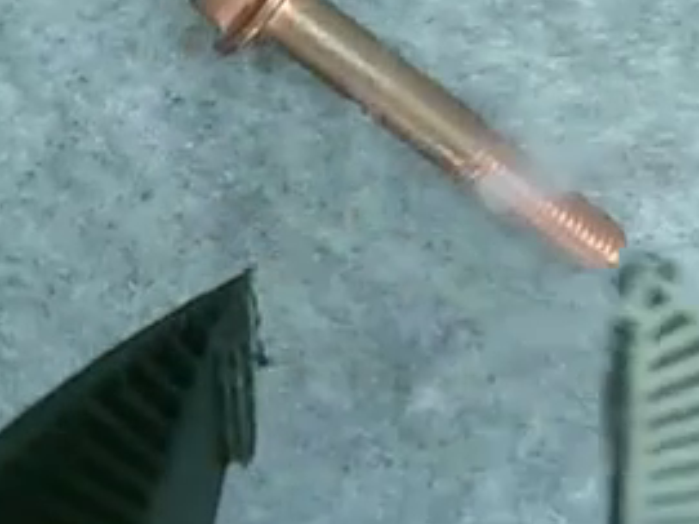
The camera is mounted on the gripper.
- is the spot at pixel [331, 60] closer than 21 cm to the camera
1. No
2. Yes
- 2
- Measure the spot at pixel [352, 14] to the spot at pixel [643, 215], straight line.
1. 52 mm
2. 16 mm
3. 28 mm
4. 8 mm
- 1
